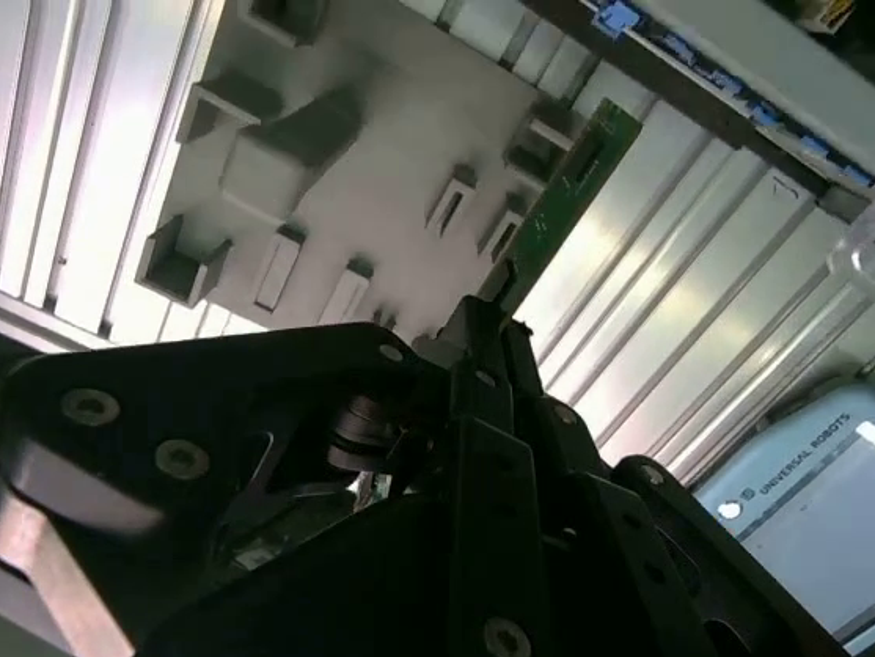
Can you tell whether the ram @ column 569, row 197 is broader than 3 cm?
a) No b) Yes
a
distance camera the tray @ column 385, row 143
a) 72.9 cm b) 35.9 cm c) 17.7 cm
b
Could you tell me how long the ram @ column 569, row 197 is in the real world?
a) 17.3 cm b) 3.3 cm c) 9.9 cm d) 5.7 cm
d
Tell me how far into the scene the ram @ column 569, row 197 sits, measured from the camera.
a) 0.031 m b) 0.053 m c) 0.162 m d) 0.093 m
c
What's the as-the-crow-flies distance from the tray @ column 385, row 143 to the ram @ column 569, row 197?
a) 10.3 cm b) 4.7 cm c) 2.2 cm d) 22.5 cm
d
